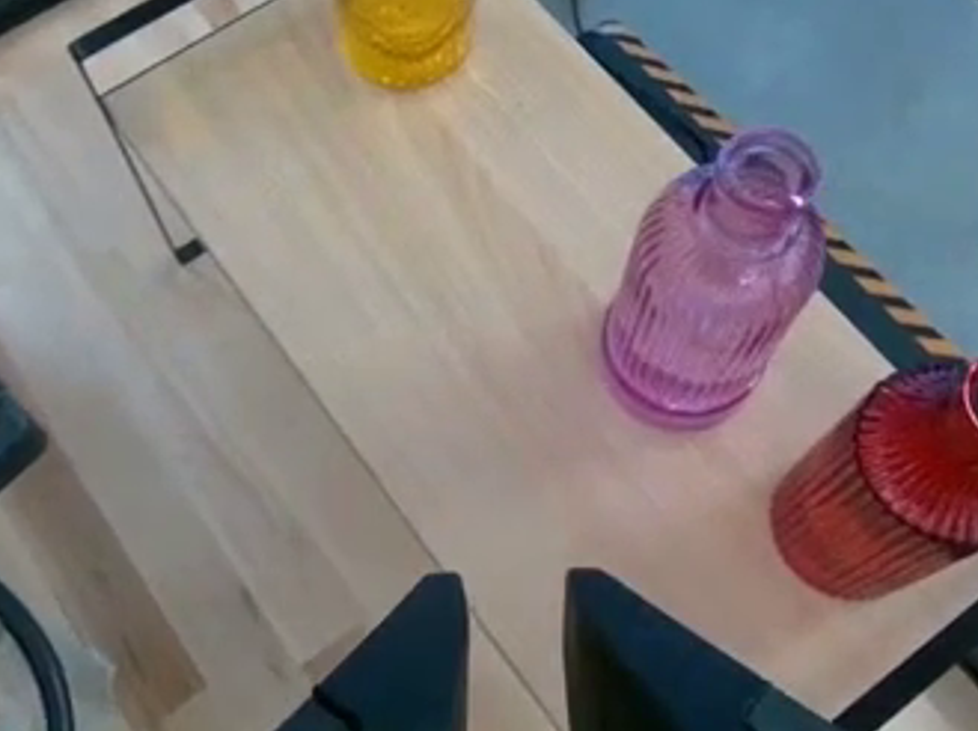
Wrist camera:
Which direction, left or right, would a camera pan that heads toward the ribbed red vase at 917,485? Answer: Right
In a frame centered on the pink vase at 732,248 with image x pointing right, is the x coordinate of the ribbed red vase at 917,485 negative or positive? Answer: Positive
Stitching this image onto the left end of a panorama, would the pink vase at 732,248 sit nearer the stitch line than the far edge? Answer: Yes
